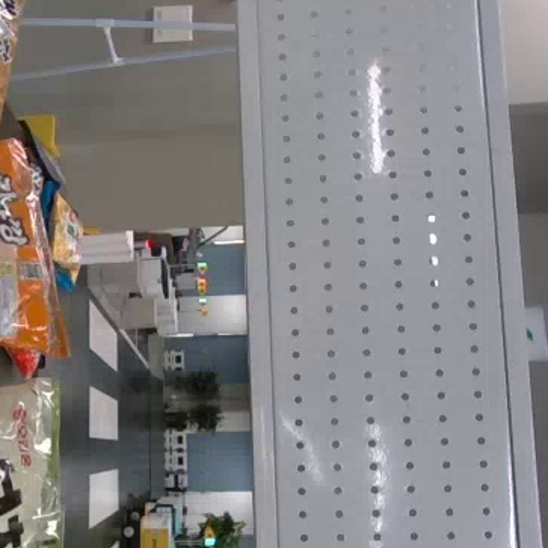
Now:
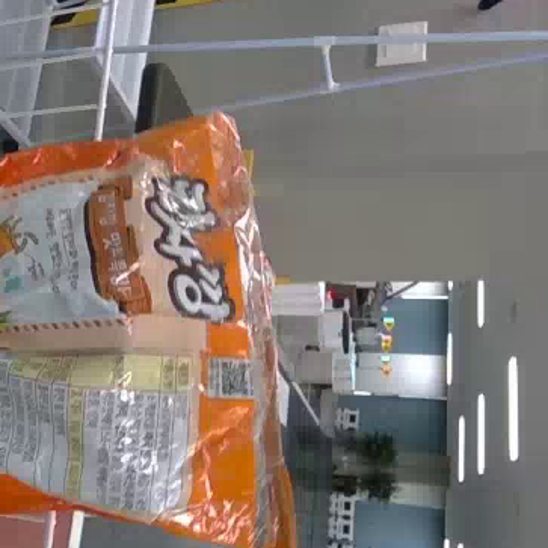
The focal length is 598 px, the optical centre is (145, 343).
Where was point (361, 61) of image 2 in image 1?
[140, 37]
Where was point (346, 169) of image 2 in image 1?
[135, 133]
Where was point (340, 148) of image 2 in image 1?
[129, 115]
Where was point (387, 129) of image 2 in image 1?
[166, 98]
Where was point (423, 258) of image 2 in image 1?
[209, 208]
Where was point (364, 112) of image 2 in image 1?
[147, 83]
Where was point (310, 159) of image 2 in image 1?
[105, 124]
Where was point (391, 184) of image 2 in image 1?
[174, 146]
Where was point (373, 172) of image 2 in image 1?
[157, 136]
